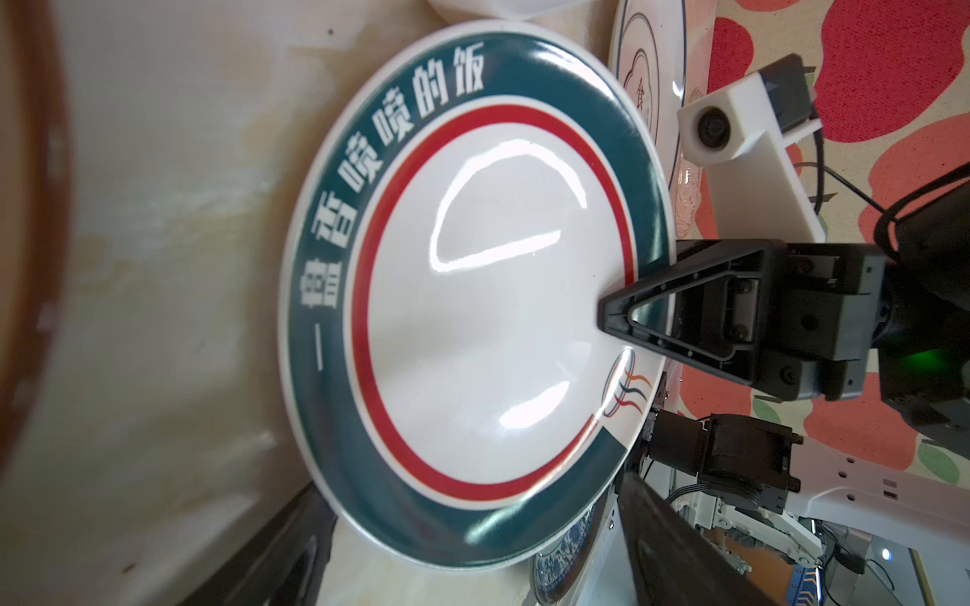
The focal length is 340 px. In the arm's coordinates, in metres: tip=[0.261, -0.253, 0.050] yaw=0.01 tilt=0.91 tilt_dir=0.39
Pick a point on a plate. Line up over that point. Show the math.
Plate: at (483, 205)
Where the gripper would land: (408, 451)
Gap right in the picture ≈ 0.030 m
Gap up in the picture ≈ 0.076 m
Picture right, in the arm's axes = (cos(yaw), sin(yaw)) = (cos(0.01), sin(0.01)) = (1.000, 0.010)
Picture up, in the arm's axes = (-sin(yaw), cos(yaw)) = (-0.010, 1.000)
Move = gap right × picture right + gap up × picture up = 0.030 × (1.000, 0.010) + 0.076 × (-0.010, 1.000) = (0.029, 0.076) m
Target = tip + move = (0.261, -0.253) + (0.029, 0.076) = (0.290, -0.177) m
Distance to move = √(0.029² + 0.076²) = 0.081 m
Lined up before moving (within 0.02 m)? 0.081 ≥ 0.02, so no
